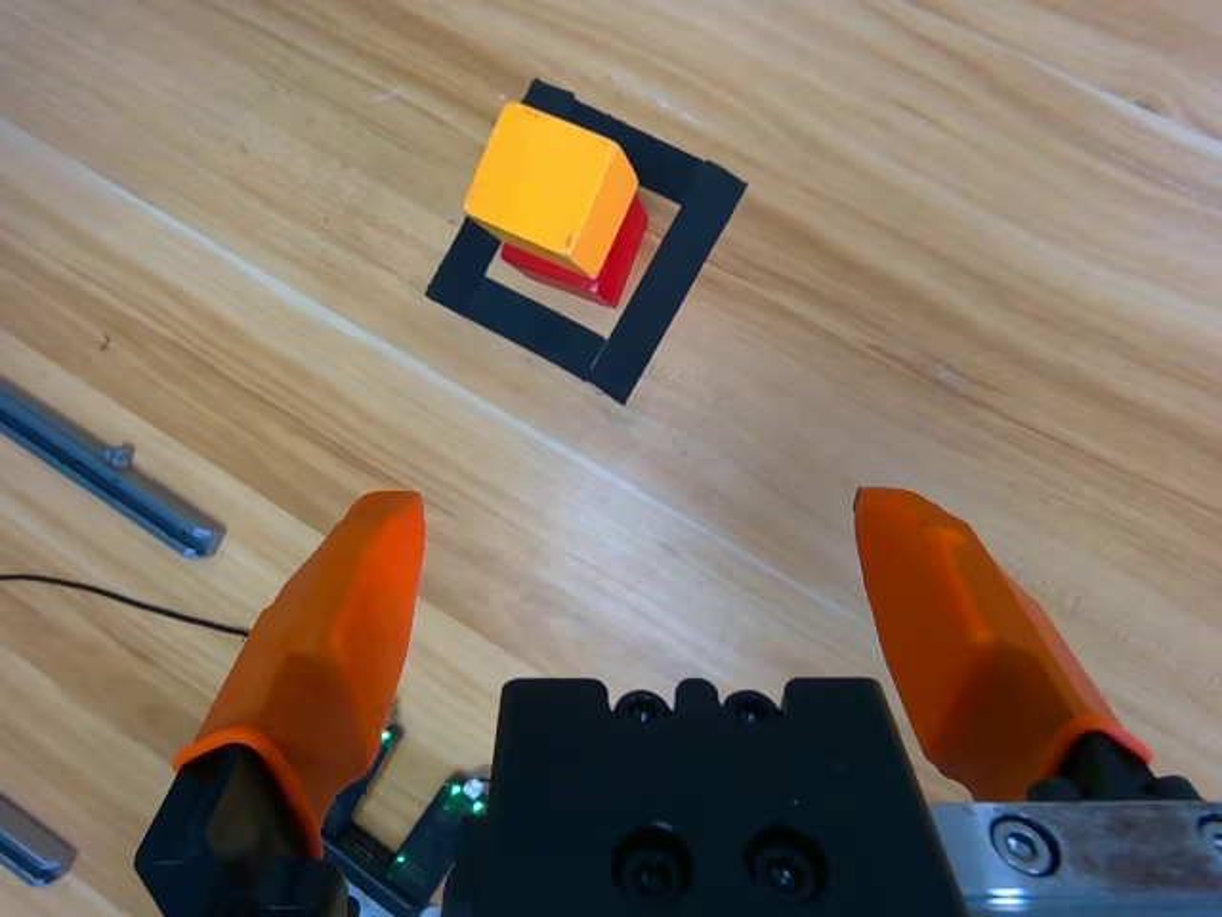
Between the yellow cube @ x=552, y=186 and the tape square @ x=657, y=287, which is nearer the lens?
The yellow cube.

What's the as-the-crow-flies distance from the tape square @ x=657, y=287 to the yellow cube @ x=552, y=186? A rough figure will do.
0.08 m.

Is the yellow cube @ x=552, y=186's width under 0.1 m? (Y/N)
Y.

